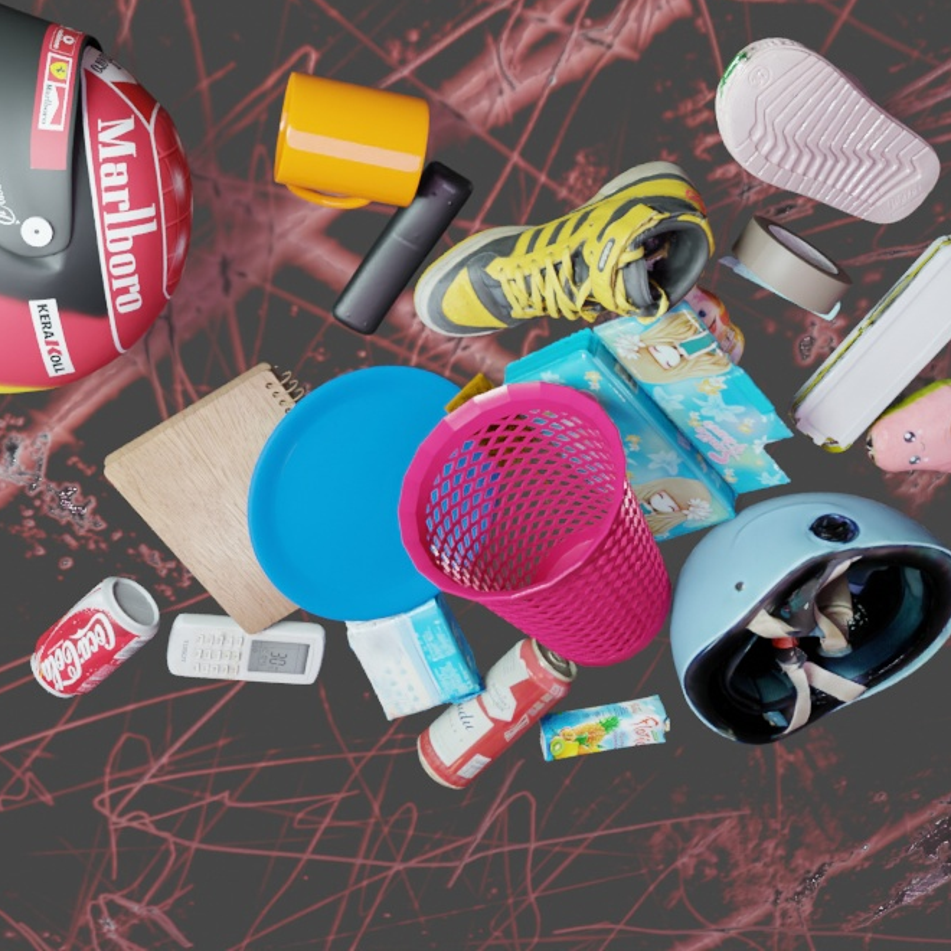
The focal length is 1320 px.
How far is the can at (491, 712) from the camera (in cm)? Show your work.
Edges: (427, 775), (557, 654)
True size across the view ≈ 16.9 cm
Apparent size = √((557 − 427)² + (775 − 654)²) = 178 px
Depth = focal length × true size ÷ apparent size = 1320 × 16.9 ÷ 178 = 125.3 cm
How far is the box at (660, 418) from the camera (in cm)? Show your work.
Edges: (574, 332), (729, 519)
True size across the view ≈ 20.2 cm
Apparent size = √((729 − 574)² + (519 − 332)²) = 243 px
Depth = focal length × true size ÷ apparent size = 1320 × 20.2 ÷ 243 = 109.7 cm
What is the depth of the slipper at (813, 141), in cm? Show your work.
Edges: (728, 64), (913, 212)
True size across the view ≈ 18.0 cm
Apparent size = √((913 − 728)² + (212 − 64)²) = 237 px
Depth = focal length × true size ÷ apparent size = 1320 × 18.0 ÷ 237 = 100.3 cm
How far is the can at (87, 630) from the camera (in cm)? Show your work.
Edges: (39, 685), (147, 590)
True size across the view ≈ 12.4 cm
Apparent size = √((147 − 39)² + (685 − 590)²) = 144 px
Depth = focal length × true size ÷ apparent size = 1320 × 12.4 ÷ 144 = 113.7 cm
